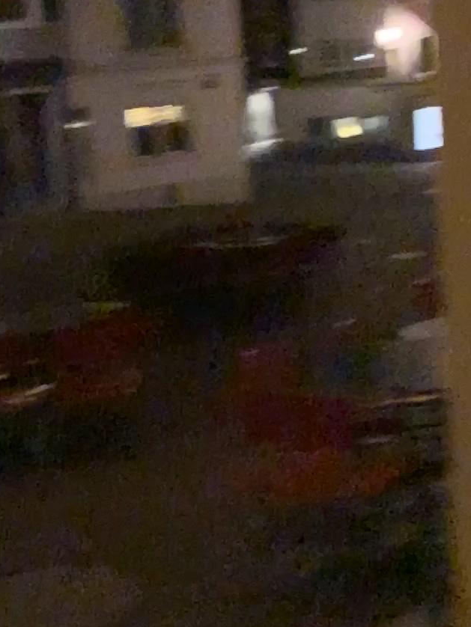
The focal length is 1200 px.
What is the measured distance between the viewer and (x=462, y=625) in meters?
2.71

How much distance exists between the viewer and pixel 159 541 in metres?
4.75

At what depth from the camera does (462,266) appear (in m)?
2.41

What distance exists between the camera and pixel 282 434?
159 inches

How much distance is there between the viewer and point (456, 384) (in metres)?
2.52

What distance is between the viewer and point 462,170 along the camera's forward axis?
93.4 inches

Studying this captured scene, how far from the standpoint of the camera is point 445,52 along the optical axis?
7.68ft
